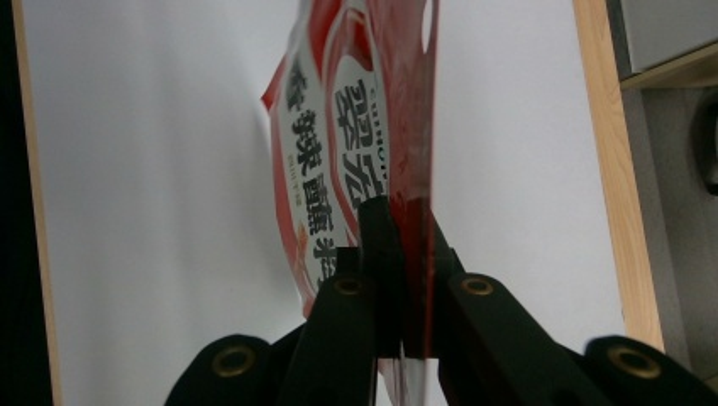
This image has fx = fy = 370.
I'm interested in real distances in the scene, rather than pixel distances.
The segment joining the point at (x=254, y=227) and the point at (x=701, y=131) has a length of 76 inches.
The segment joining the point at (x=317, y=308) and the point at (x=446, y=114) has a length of 12 inches.
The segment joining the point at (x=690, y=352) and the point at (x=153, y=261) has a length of 71 inches.
